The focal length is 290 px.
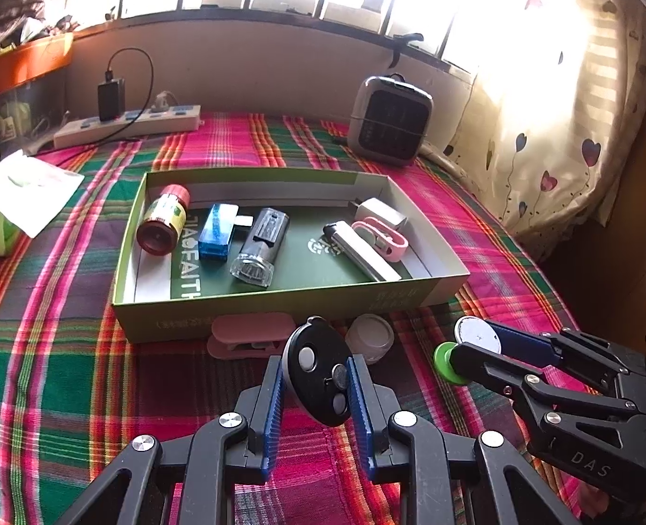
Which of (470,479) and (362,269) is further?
(362,269)

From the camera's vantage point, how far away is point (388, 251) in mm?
249

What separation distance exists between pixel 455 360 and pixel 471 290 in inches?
5.50

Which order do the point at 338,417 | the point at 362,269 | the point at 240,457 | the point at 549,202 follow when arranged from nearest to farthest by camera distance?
the point at 240,457, the point at 338,417, the point at 362,269, the point at 549,202

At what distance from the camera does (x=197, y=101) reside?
496mm

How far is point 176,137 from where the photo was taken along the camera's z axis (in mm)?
354

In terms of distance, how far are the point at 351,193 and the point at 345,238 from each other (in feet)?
0.271

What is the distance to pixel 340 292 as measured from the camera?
0.540 feet

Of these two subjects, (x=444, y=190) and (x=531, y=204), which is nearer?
(x=444, y=190)

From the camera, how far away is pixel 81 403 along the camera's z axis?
4.05 inches

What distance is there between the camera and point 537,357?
5.36 inches

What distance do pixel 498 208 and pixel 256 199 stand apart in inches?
20.74

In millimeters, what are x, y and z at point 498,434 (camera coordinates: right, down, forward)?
(52, 48, 63)

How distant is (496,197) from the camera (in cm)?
54.6

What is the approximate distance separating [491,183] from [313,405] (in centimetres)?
64.1

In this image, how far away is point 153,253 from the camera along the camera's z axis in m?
0.187

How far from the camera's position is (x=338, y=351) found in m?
0.121

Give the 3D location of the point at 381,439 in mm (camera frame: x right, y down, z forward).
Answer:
(17, 49, 69)

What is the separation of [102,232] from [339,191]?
0.758 feet

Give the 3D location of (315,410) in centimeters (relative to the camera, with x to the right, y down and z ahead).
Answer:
(-0.2, 5.4, 9.7)

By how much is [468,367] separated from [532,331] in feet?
0.570

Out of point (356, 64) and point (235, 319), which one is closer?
point (235, 319)

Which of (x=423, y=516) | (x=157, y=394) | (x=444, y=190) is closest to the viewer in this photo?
(x=423, y=516)
